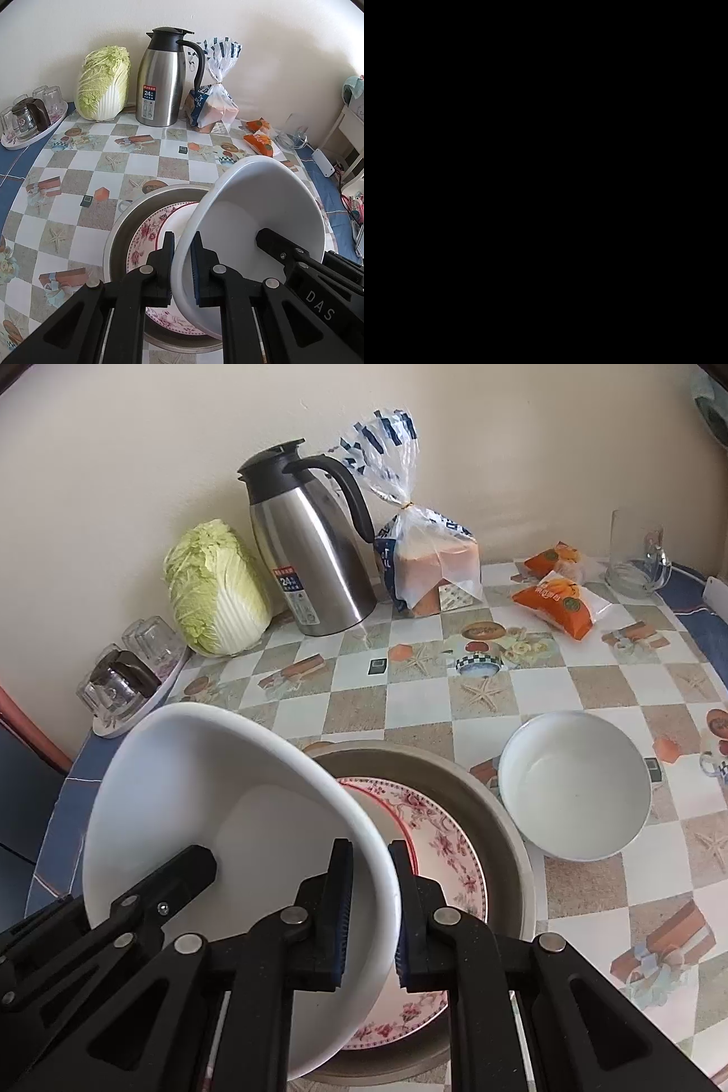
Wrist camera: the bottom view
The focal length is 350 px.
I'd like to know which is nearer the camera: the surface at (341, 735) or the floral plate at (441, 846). Going with the floral plate at (441, 846).
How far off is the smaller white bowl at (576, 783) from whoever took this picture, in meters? Maybe 0.223 meters.
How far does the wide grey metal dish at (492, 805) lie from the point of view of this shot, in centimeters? It's roughly 19.6 centimeters from the lens.
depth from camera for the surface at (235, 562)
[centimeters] Close to 41.4 centimeters.
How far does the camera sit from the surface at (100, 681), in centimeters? Looks like 47.8 centimeters.
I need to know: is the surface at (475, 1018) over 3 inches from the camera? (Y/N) N
